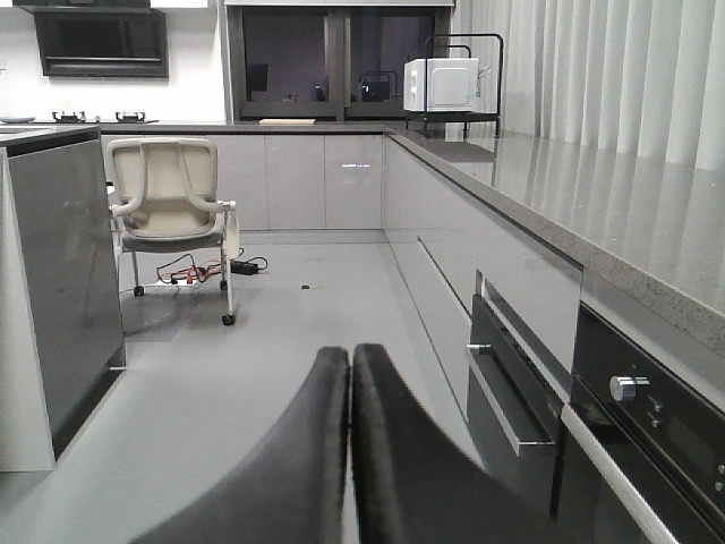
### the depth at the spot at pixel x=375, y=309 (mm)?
2729 millimeters

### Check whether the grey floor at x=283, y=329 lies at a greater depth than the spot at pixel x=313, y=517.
yep

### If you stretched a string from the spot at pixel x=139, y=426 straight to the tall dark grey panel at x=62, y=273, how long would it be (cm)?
53.1 centimeters

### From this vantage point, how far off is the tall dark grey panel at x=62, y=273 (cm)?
167.7 centimeters

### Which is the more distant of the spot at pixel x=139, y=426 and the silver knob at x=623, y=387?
the spot at pixel x=139, y=426

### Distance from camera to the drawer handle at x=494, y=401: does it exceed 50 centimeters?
yep

